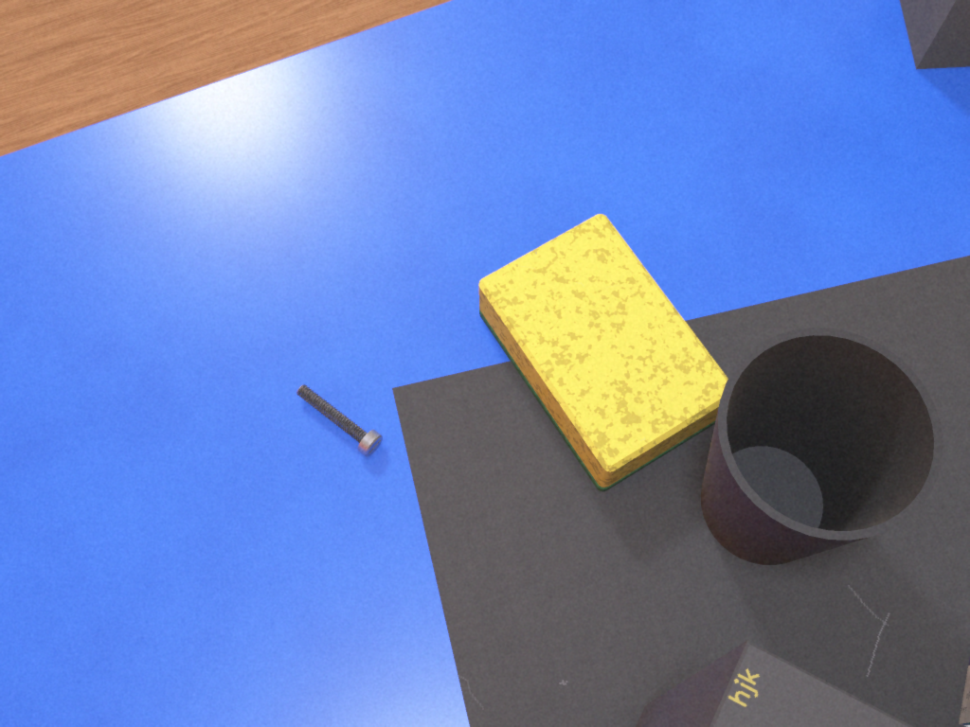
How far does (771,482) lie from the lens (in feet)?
1.539

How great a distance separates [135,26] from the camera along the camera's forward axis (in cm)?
160.9

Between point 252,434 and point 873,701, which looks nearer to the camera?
point 873,701

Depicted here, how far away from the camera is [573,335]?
1.517 feet

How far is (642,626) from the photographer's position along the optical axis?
45.1 cm

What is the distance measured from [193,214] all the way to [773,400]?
278mm

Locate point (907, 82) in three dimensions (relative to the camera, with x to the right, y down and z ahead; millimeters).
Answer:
(209, -139, 550)

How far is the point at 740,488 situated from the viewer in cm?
37.3

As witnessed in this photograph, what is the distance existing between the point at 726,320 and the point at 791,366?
3.61 inches

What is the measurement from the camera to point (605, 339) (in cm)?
46.2

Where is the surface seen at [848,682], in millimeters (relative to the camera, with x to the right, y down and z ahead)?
(145, 127, 443)

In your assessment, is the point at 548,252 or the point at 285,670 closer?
the point at 285,670

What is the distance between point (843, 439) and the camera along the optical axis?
439mm

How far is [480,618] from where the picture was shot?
1.485 ft

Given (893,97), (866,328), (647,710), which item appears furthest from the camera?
(893,97)

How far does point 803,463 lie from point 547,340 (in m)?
0.122

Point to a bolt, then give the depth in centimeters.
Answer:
[342, 421], 47.7 centimeters

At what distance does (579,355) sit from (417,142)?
14.8cm
